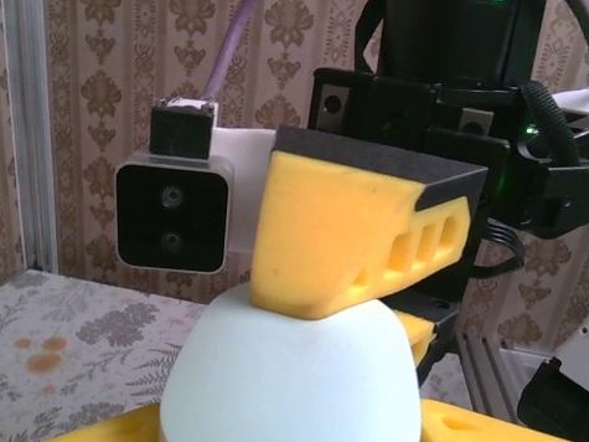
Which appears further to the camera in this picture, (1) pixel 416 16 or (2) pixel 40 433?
(2) pixel 40 433

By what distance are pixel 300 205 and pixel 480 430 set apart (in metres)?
0.051

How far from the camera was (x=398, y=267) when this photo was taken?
0.103 m

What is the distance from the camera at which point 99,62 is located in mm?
739

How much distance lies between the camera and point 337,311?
0.293 feet

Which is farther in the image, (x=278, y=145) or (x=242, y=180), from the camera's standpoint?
(x=242, y=180)

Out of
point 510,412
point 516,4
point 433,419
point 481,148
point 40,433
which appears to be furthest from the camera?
point 510,412

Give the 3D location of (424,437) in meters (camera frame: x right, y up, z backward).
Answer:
(0.020, -0.033, -0.073)

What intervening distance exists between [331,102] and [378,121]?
0.018 m

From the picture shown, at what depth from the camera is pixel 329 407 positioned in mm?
68

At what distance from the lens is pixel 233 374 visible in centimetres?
7.2

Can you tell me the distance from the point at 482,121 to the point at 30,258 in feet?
2.844

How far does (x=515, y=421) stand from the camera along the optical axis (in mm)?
589

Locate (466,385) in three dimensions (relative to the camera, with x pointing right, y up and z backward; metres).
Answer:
(0.233, -0.223, -0.647)

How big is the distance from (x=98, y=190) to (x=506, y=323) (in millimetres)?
697

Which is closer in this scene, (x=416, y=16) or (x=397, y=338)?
(x=397, y=338)

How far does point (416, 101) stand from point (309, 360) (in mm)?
99

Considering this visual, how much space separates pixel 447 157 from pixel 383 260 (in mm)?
63

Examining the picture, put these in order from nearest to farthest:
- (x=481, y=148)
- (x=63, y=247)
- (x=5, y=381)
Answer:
(x=481, y=148), (x=5, y=381), (x=63, y=247)

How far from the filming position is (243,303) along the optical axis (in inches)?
3.57

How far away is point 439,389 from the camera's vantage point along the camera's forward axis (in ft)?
2.068

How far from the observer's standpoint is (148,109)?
0.749 m

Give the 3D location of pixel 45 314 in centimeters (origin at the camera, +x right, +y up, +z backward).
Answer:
(-35.6, -13.4, -67.3)
